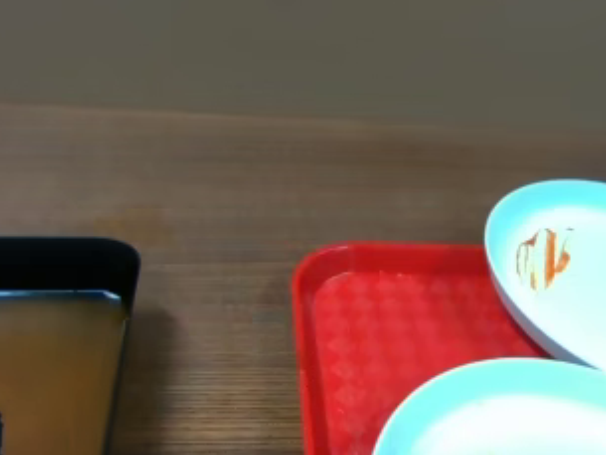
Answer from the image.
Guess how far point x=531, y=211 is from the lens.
About 43.5 centimeters.
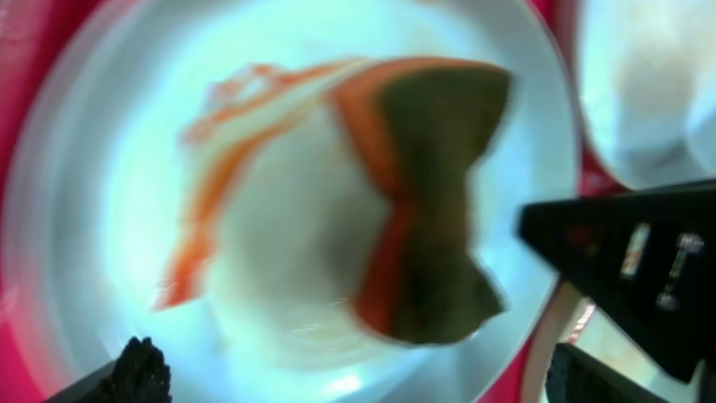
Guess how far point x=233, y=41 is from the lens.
About 12.4 centimeters.
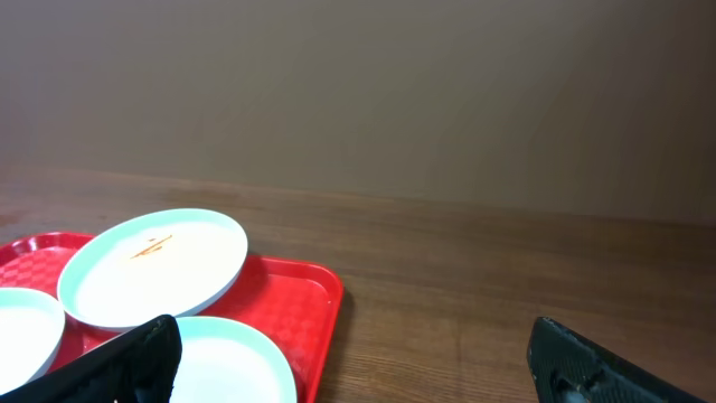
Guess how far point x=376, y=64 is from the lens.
About 53.4 centimeters.
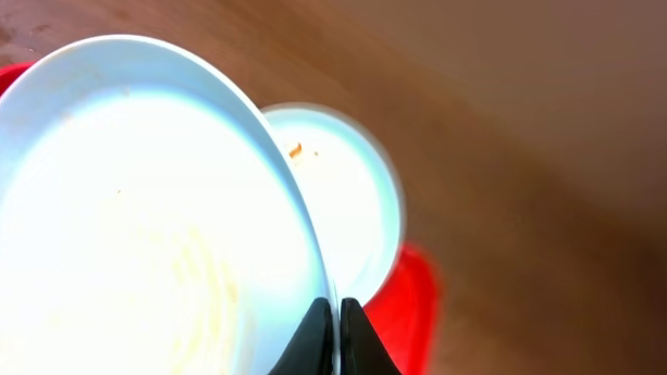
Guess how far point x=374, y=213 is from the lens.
About 32.3 centimeters.
